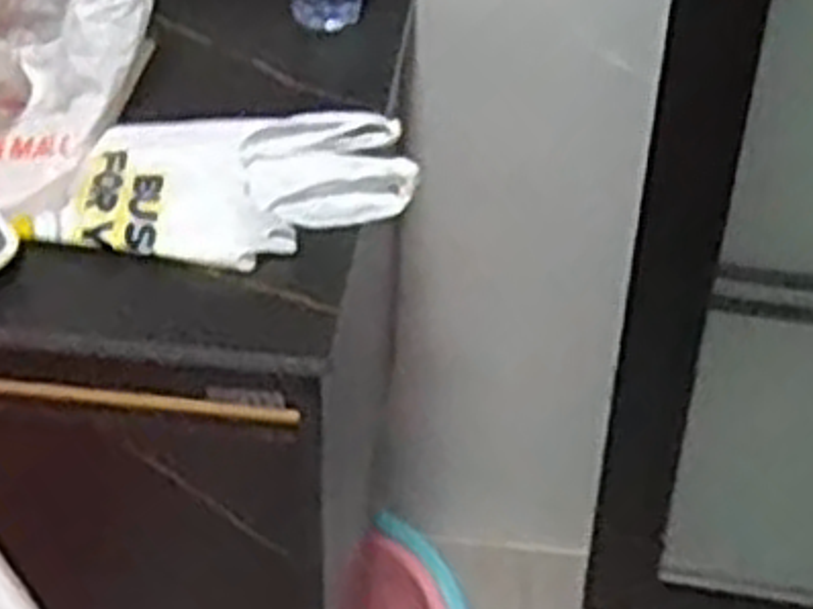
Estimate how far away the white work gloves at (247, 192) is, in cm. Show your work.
Edge pixels: (33, 217), (414, 192)
True size ≈ 26.4 cm
Apparent size = sqrt((414 - 33)^2 + (217 - 192)^2) = 382 px
Focal length ≈ 1320 px
Depth = focal length * true size / apparent size = 1320 * 26.4 / 382 = 91.2 cm
